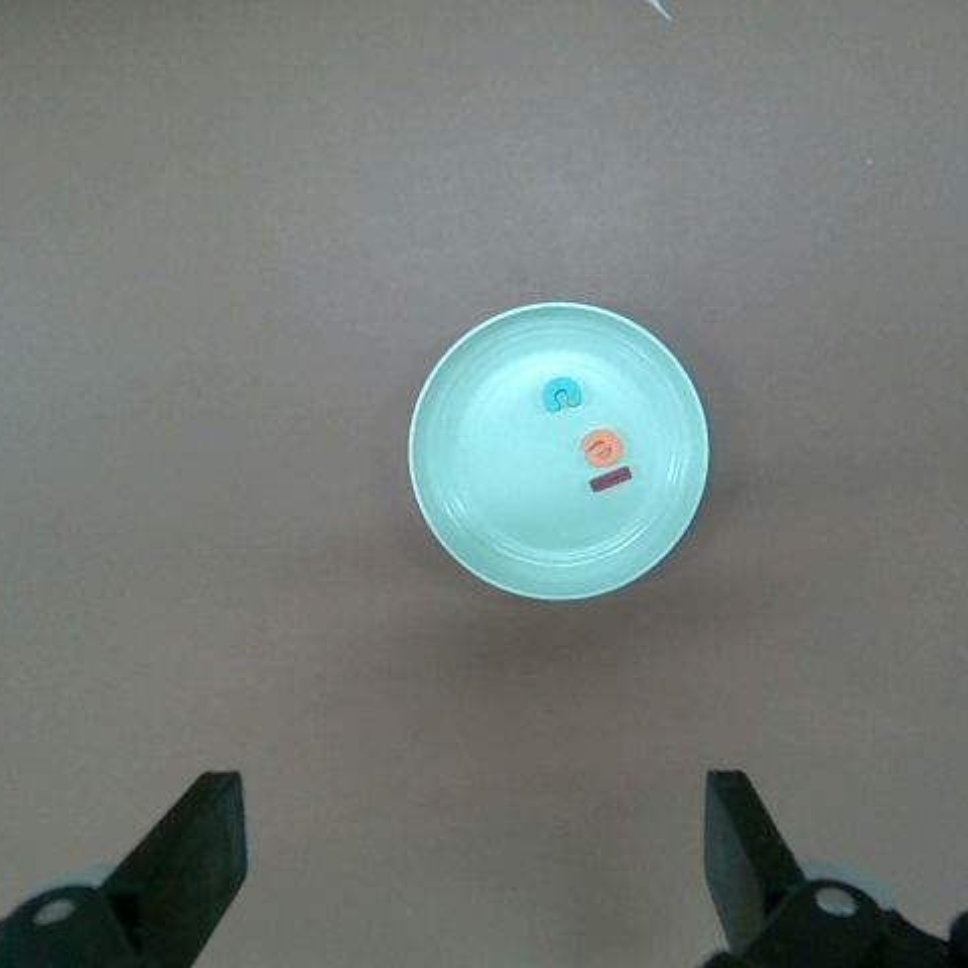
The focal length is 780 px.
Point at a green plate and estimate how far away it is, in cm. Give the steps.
Pixel: (553, 519)
Endpoints: (410, 450), (706, 450)
Span in the image = 706 - 410 = 296 px
True span ~ 19.6 cm
Depth = focal length * true span / span in the image = 780 * 19.6 / 296 = 51.6 cm
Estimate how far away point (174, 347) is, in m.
0.540
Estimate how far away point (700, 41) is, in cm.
48.8
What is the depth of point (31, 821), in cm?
61.4
